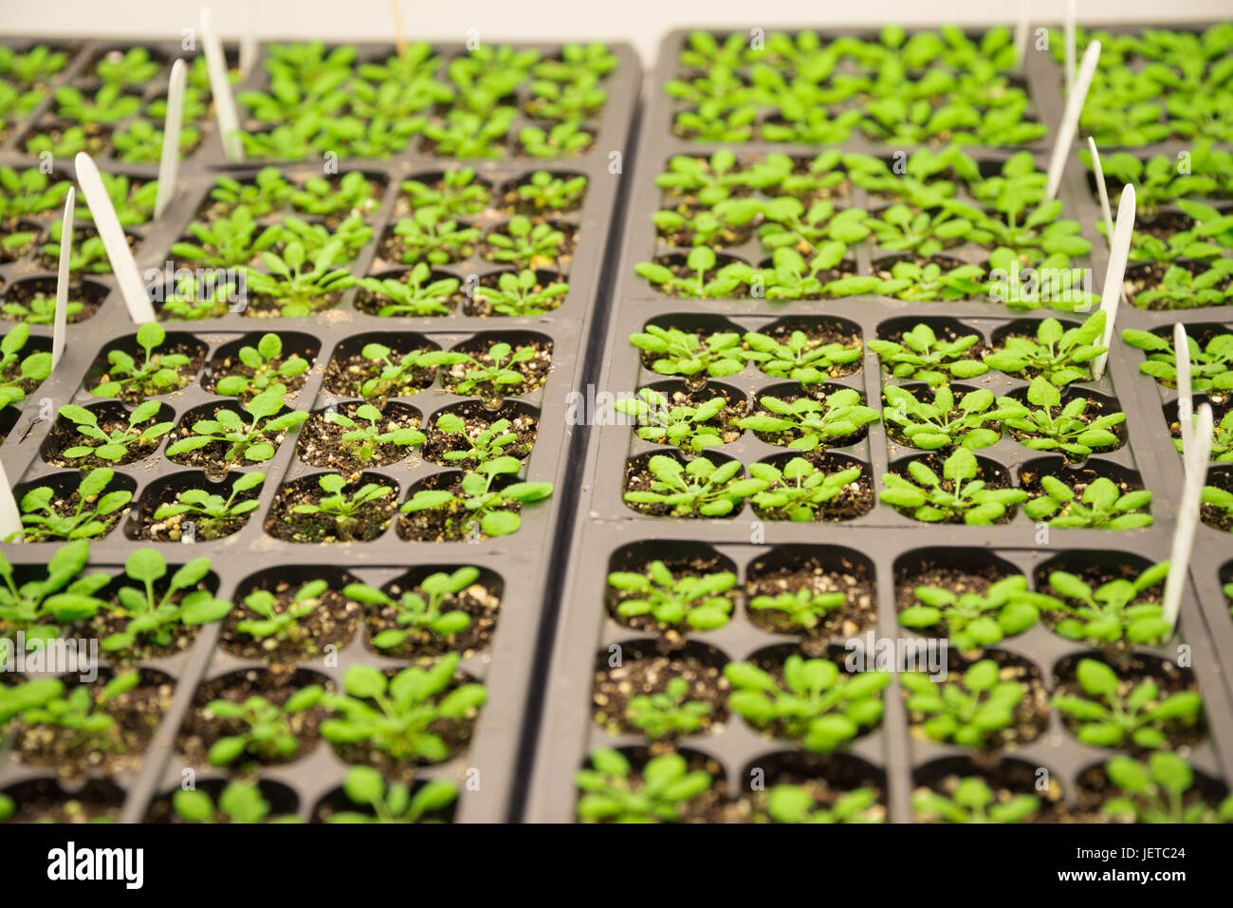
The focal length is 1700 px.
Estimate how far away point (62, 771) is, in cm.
50.4
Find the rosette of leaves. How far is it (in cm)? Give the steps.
Position in the image: (402, 710)
Opposite edges: (321, 723), (486, 698)
Span in pixels = sqrt((486 - 321)^2 + (723 - 698)^2) = 167 px
Real span ≈ 4.9 cm
Depth = focal length * real span / span in pixels = 1700 * 4.9 / 167 = 49.9 cm
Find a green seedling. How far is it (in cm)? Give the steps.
Position in the image: (808, 701)
Opposite edges: (731, 693), (882, 709)
Span in pixels = sqrt((882 - 731)^2 + (709 - 693)^2) = 152 px
Real span ≈ 4.5 cm
Depth = focal length * real span / span in pixels = 1700 * 4.5 / 152 = 50.3 cm
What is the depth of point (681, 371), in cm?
62.3
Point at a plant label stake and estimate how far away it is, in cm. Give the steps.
Position in the image: (1188, 517)
Opposite edges: (1169, 625), (1206, 403)
Span in pixels = sqrt((1206 - 1169)^2 + (625 - 403)^2) = 225 px
Real span ≈ 6.6 cm
Depth = focal length * real span / span in pixels = 1700 * 6.6 / 225 = 49.9 cm
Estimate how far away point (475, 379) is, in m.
0.631
